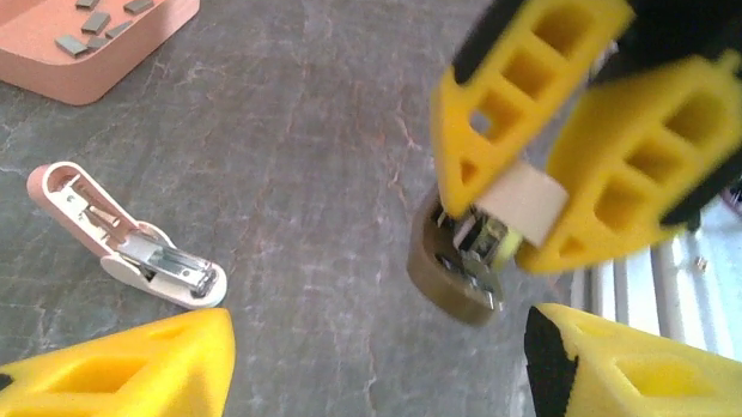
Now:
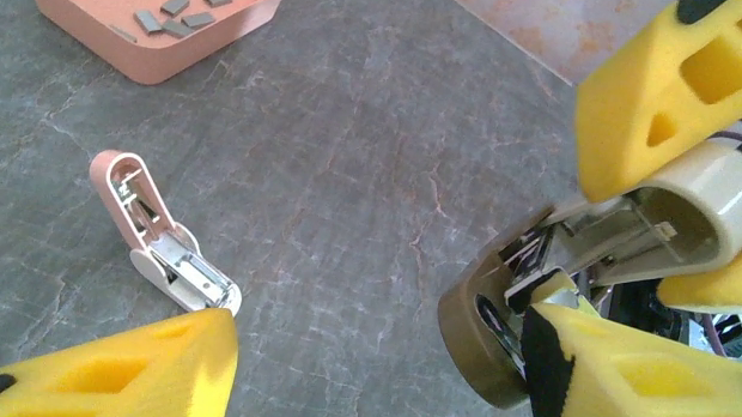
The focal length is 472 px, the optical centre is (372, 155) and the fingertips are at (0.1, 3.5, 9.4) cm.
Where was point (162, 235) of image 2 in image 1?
[128, 237]
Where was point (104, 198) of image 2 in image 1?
[54, 215]
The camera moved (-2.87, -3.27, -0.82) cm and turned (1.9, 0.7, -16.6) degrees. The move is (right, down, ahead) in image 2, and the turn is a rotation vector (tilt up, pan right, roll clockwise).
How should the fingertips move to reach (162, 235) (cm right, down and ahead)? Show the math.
In image 1: (128, 237)
Lens distortion: small
Without the rotation = (128, 237) rotated by (-1.9, -0.7, 16.6) degrees = (104, 179)
Parallax in x = 104 − 162 = -58 px
Pixels from centre = 104 − 372 = -268 px
Depth = (focal length × move right − pixels from centre × move ahead) ÷ parallax = (472 × (-2.87) − (-268) × (-0.82)) ÷ (-58) = (-1354.64 − 219.76) ÷ (-58) = -1574.4 ÷ (-58) = 27.1 cm
Right of the camera = (x − centre x) × depth ÷ focal length = (162 − 372) × 27.1 ÷ 472 = -12.1 cm
Down from the camera = (y − centre y) × depth ÷ focal length = (235 − 155) × 27.1 ÷ 472 = 4.6 cm
From the fingertips = (right, down, depth) − fingertips = (-12.1, 4.6, 27.1) − (0.1, 3.5, 9.4) = (-12.2, 1.1, 17.7) cm
Between the fingers? no
